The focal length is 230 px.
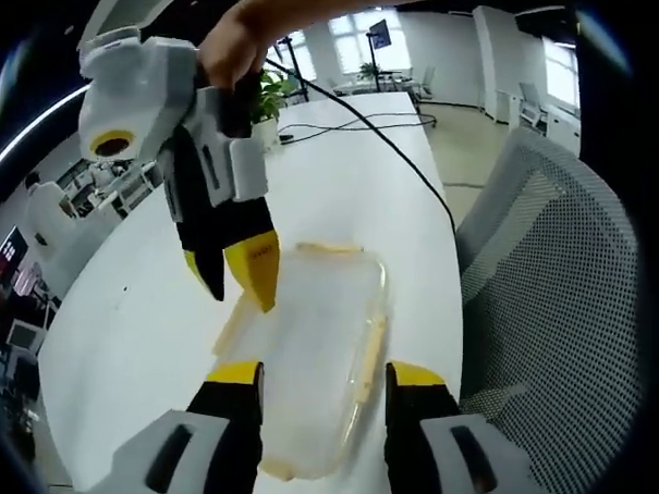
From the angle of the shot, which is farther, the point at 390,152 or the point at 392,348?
the point at 390,152

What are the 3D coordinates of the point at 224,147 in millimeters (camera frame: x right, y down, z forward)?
(-45, -44, 86)

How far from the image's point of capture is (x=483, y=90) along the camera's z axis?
10.844 feet

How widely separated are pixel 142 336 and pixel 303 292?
0.898 ft

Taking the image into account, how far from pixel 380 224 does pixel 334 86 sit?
362.8cm

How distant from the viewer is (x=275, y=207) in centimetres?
41.9

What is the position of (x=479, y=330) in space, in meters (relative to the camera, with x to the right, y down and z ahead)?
(0.173, 0.093, 0.211)

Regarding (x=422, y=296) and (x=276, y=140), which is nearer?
(x=422, y=296)

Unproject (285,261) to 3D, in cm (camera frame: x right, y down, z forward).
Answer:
(-5.9, 2.0, 30.6)

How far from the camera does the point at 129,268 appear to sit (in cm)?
40.5

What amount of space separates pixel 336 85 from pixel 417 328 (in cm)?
383.4

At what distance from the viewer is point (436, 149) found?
234.1cm

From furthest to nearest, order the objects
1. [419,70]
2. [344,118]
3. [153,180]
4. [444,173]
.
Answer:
[419,70] → [153,180] → [444,173] → [344,118]

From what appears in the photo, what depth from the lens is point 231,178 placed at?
0.296 ft

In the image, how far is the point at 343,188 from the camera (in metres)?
0.416

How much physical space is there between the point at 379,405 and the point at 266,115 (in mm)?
783

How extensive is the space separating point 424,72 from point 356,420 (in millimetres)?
4814

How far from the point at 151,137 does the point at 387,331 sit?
24.2 centimetres

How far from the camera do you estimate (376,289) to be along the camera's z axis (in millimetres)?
245

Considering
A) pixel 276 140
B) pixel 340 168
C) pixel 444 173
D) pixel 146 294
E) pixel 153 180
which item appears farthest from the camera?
pixel 153 180

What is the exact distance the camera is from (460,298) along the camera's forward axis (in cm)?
21.4

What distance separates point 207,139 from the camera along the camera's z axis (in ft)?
0.291

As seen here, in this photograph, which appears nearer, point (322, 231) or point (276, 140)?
point (322, 231)
